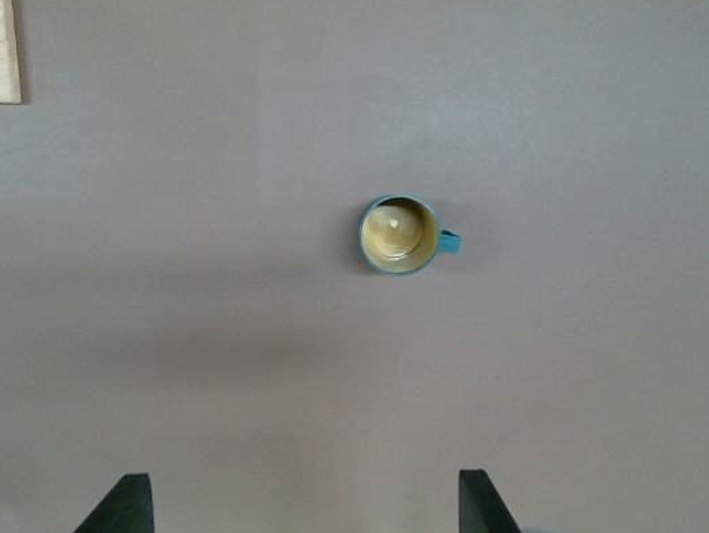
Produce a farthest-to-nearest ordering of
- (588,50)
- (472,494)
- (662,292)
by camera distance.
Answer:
(662,292)
(588,50)
(472,494)

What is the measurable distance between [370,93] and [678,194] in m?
0.376

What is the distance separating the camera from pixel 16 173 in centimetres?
61.9

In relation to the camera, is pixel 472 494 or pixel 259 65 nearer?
pixel 472 494

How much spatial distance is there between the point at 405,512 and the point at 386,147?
473 millimetres

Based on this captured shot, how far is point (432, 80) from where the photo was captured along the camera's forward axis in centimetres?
59.8

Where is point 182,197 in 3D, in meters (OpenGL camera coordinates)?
(-0.206, 0.082, -0.622)

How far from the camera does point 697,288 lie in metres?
0.632

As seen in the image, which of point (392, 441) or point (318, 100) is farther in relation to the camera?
point (392, 441)

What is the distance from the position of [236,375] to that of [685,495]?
0.606 meters

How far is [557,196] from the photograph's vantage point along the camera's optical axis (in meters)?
0.617

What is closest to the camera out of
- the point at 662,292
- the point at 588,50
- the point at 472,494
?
the point at 472,494

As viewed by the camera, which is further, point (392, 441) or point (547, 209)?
point (392, 441)

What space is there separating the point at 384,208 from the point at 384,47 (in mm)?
178

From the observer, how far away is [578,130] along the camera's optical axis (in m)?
0.605

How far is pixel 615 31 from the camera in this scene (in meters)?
0.588

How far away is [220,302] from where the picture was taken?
2.106 feet

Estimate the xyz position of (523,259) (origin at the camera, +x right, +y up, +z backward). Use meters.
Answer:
(0.202, 0.008, -0.630)

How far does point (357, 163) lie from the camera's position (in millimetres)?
614

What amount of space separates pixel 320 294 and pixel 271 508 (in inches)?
11.96

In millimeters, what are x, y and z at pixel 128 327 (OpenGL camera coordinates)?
(-286, -77, -648)

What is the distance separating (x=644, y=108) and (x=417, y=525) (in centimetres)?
58.6

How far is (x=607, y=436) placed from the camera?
2.176 ft
